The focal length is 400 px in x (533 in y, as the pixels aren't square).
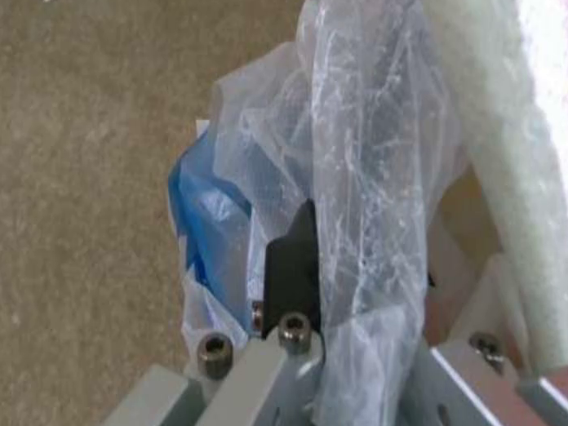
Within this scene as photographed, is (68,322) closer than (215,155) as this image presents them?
No

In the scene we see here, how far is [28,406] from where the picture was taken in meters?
0.354

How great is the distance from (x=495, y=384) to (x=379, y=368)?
0.025 metres

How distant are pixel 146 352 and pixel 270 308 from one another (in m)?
0.312

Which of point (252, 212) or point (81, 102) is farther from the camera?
point (81, 102)

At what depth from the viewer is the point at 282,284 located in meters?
0.111

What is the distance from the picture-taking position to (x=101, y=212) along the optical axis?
1.362ft

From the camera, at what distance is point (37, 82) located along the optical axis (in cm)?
45.2

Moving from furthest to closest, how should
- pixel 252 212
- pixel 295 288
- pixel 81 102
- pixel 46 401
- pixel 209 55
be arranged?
pixel 209 55 > pixel 81 102 > pixel 46 401 > pixel 252 212 > pixel 295 288

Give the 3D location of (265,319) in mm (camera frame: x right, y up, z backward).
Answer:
(-5, -21, -104)

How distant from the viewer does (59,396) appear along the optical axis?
35.6 centimetres

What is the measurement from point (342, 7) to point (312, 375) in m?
0.079

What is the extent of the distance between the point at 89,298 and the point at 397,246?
359mm

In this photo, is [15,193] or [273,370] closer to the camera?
[273,370]

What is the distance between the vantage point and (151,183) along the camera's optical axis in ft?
1.445

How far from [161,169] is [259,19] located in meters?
0.234

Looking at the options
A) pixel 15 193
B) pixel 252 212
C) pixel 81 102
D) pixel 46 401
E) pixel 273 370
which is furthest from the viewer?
pixel 81 102

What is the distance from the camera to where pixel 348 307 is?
0.325ft

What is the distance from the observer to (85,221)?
40.7cm

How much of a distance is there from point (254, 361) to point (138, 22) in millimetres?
511

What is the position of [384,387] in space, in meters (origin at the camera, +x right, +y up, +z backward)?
(0.024, -0.031, -0.093)

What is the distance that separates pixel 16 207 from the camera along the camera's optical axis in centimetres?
39.8

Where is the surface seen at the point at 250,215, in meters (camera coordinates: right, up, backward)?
(-0.013, -0.001, -0.154)
